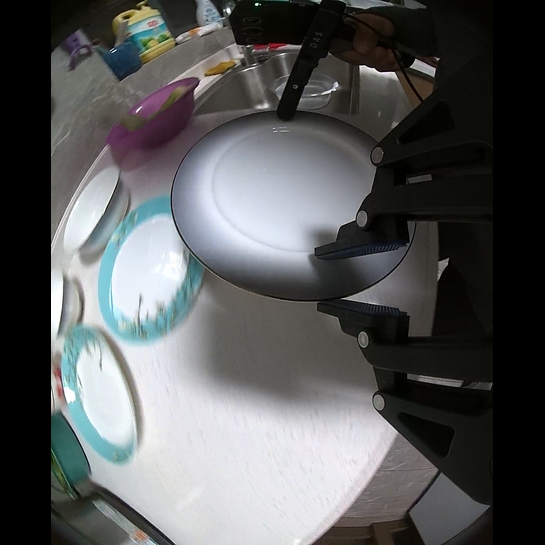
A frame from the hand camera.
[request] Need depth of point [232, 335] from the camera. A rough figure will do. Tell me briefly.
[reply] Somewhere near 22 centimetres.
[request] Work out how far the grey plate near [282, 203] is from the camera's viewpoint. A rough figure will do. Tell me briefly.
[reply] Depth: 15 centimetres.
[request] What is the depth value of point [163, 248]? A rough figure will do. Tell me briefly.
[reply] Estimated at 26 centimetres.
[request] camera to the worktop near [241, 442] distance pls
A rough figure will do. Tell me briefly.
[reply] It's roughly 18 centimetres from the lens.
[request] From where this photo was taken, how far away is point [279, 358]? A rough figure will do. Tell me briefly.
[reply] It's about 20 centimetres away.
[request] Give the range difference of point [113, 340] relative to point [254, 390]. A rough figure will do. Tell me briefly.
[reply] Estimated 5 centimetres.
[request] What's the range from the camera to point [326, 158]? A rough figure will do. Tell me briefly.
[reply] Maybe 17 centimetres.
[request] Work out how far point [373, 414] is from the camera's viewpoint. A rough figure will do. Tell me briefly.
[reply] Around 16 centimetres.
